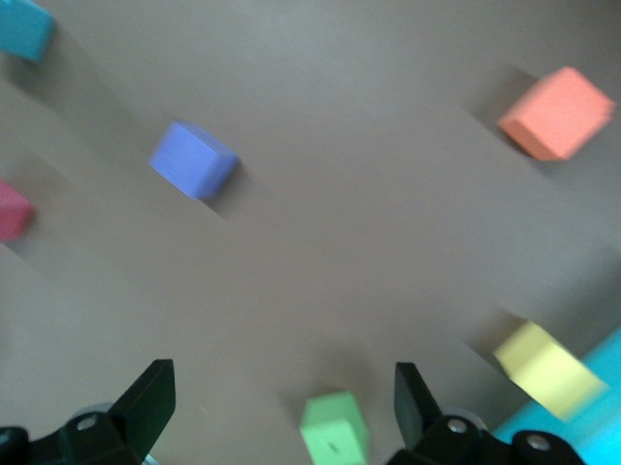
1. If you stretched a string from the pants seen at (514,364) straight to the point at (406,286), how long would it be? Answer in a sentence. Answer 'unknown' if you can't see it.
unknown
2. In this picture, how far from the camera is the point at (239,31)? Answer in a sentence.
From where the picture was taken, the point at (239,31) is about 17.3 inches away.
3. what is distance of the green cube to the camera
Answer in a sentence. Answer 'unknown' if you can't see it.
Looking through the camera, the green cube is about 17.3 inches away.
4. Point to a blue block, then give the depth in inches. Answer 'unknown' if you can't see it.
(22,26), 17.6 inches
